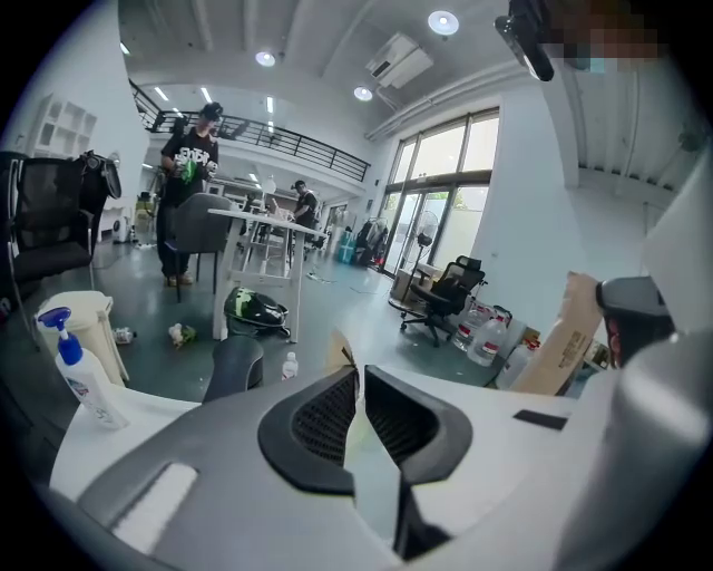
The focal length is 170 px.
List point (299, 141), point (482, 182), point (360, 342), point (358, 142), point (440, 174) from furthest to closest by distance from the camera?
1. point (358, 142)
2. point (299, 141)
3. point (440, 174)
4. point (482, 182)
5. point (360, 342)

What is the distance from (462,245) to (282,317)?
9.938 feet

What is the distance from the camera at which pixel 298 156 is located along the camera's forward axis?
14.165ft

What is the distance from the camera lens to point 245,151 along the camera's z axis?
3578mm

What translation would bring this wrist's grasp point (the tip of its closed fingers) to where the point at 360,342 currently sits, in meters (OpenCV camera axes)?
(0.006, 0.412, 1.180)

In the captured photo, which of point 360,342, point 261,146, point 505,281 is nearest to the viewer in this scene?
point 360,342

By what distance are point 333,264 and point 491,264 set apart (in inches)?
123.30

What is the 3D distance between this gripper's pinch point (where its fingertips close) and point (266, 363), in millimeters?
956

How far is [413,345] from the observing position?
1472 mm

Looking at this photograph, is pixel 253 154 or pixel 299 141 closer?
pixel 253 154

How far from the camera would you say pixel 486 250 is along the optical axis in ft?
6.879

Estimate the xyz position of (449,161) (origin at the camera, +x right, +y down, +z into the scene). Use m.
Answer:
(1.999, -2.711, 2.953)

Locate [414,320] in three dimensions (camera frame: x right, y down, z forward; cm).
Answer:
(61.4, 39.7, 176.0)

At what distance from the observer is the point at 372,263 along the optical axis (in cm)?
474.0

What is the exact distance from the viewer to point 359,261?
482.6cm

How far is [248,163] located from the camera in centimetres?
402.0

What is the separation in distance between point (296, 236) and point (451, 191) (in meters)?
3.387

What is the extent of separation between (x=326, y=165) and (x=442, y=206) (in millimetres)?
4051

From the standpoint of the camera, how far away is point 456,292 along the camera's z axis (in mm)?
1706

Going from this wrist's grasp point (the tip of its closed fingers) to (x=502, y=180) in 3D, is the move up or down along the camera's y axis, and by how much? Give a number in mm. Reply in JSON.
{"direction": "up", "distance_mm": 1629}

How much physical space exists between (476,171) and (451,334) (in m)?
2.932

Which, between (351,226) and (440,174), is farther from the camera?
(351,226)

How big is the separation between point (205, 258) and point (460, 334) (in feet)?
11.142

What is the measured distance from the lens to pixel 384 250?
14.711ft

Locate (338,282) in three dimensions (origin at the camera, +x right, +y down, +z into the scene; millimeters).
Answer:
(-328, -24, 2679)

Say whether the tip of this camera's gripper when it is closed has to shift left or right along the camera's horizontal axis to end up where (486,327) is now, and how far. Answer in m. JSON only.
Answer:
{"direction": "right", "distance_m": 1.236}
